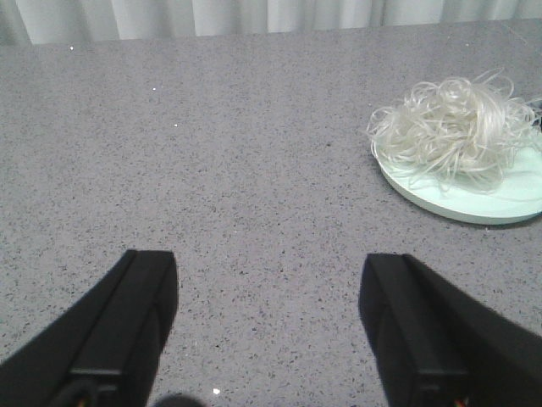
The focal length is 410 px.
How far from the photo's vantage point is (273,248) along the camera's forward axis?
14.31 inches

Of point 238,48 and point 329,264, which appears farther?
point 238,48

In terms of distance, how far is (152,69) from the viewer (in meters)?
0.637

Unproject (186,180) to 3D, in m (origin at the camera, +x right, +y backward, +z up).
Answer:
(-0.089, -0.436, 0.005)

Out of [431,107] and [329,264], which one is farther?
[431,107]

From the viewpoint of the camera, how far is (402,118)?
0.404 m

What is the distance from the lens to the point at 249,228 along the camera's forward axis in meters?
0.382

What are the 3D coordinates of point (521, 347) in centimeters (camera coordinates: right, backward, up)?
(4.2, -7.0, -2.7)

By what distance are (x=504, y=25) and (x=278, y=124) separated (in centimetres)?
48.8

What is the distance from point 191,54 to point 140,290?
0.635 m

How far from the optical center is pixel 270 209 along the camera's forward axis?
15.69 inches

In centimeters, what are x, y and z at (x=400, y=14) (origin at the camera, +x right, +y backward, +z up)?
(22.6, -73.5, 29.8)

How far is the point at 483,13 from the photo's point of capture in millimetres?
742

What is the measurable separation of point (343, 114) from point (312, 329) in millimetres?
298

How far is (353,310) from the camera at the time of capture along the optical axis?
0.315 metres

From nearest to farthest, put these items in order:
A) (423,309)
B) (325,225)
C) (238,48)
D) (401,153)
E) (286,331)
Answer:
1. (423,309)
2. (286,331)
3. (325,225)
4. (401,153)
5. (238,48)

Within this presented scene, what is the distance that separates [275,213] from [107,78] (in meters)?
0.382

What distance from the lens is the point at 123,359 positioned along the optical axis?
74 mm

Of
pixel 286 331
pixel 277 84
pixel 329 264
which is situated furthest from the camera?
pixel 277 84

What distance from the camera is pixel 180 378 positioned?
0.923ft

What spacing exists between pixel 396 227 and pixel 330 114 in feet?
0.654

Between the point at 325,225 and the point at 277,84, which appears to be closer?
the point at 325,225

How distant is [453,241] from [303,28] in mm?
513
